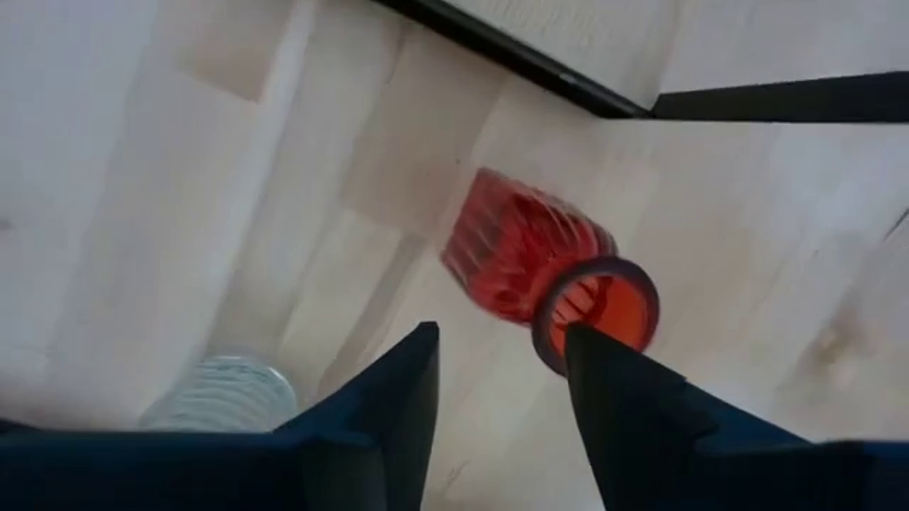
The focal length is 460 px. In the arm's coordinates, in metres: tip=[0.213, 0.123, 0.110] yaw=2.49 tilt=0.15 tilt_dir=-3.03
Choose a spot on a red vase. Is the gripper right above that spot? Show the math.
Red vase: at (537, 283)
Going straight down, the gripper lands at: (459, 253)
Error right in the image ≈ 0.020 m
Error up in the image ≈ 0.002 m
Image right, in the arm's axes = (cos(yaw), sin(yaw)) = (cos(2.49), sin(2.49)) = (-0.795, 0.606)
Image up, in the arm's axes = (-sin(yaw), cos(yaw)) = (-0.606, -0.795)
Move = error right × image right + error up × image up = 0.020 × (-0.795, 0.606) + 0.002 × (-0.606, -0.795) = (-0.017, 0.011) m
Goal = tip + move = (0.213, 0.123) + (-0.017, 0.011) = (0.196, 0.134) m
Length of the move = √((-0.017)² + 0.011²) = 0.02025 m
Lined up (within 0.02 m)? 0.02025 ≥ 0.02, so no
